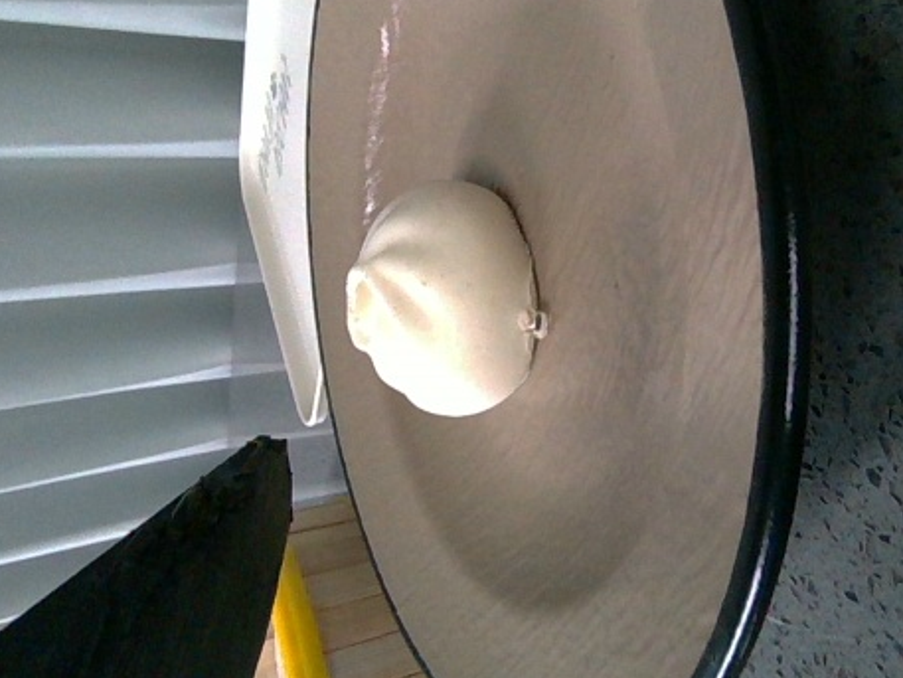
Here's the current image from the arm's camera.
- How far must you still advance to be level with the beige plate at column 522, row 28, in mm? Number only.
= 111
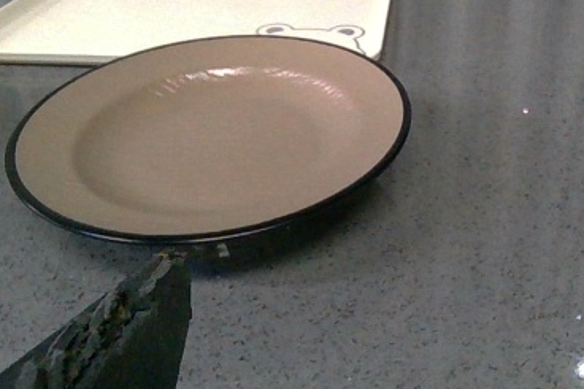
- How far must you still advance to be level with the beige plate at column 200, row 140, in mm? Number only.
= 263
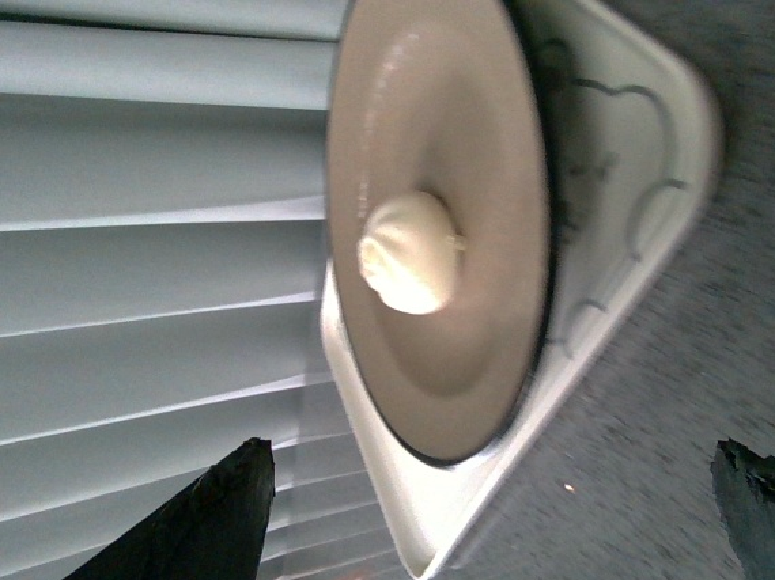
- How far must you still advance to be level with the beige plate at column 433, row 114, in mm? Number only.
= 193
